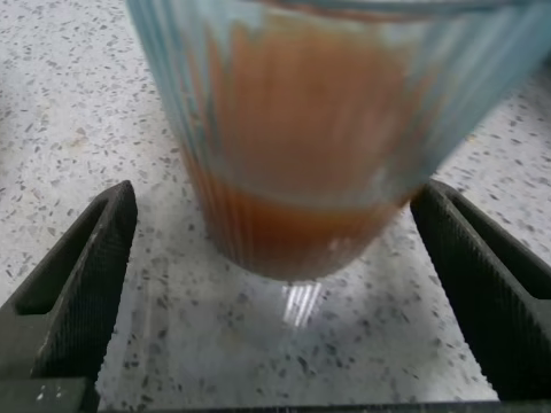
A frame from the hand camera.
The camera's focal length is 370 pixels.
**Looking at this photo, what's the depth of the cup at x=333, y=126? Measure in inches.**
2.6 in

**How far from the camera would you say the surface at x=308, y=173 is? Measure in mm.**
76 mm

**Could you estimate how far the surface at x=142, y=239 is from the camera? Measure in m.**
0.139 m

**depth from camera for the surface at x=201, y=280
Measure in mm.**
132 mm

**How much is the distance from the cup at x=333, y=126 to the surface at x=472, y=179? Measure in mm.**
121 mm

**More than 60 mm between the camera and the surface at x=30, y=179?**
yes

